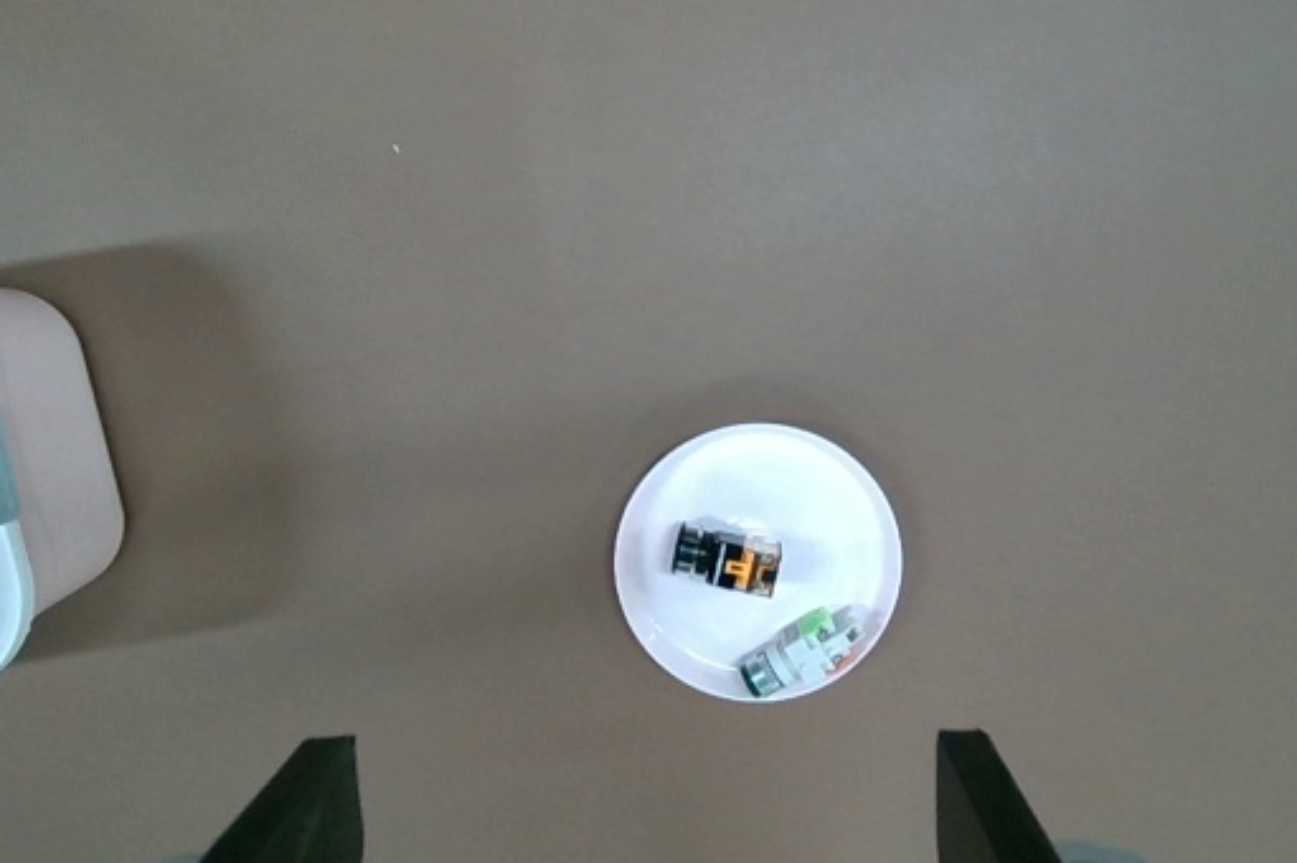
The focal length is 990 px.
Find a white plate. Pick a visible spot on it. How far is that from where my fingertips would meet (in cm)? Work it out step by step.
Where the fingertips would meet: pixel (646, 752), depth ~ 16.4 cm
White plate: pixel (783, 480), depth ~ 63.5 cm
Ahead = object depth - fingertip depth = 63.5 - 16.4 = 47.1 cm
Right of the fingertips ~ 5.7 cm
Down from the fingertips ~ -0.4 cm
Total distance = sqrt(ahead**2 + right**2 + down**2) = sqrt(47.1**2 + 5.7**2 + (-0.4)**2) = 47.4 cm
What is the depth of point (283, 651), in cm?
65.9
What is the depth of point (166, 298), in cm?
63.0
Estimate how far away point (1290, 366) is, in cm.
62.8
